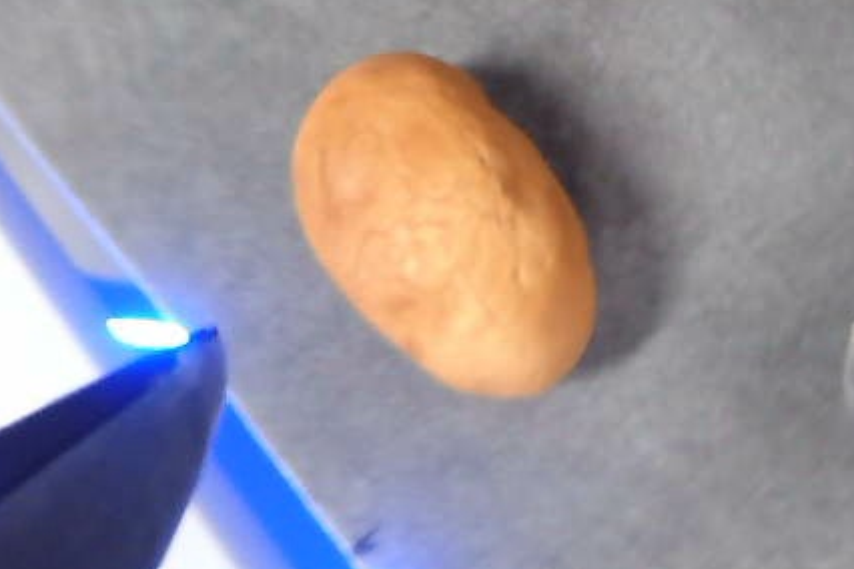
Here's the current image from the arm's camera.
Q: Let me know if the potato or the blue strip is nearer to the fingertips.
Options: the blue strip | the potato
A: the blue strip
